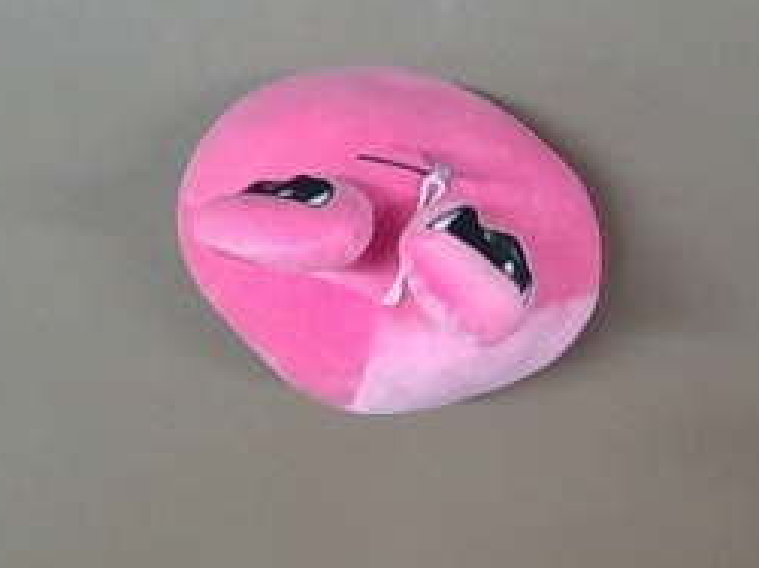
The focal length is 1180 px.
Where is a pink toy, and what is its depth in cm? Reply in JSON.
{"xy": [388, 237], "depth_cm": 44.0}
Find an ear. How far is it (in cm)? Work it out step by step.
Pixel: (300, 225)
Opposite edges: (192, 223), (370, 223)
Span in pixels = 370 - 192 = 178 px
True span ≈ 6.3 cm
Depth = focal length × true span / span in pixels = 1180 × 6.3 / 178 = 41.8 cm
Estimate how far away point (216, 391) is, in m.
0.62
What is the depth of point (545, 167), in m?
0.51
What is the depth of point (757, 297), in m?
0.58
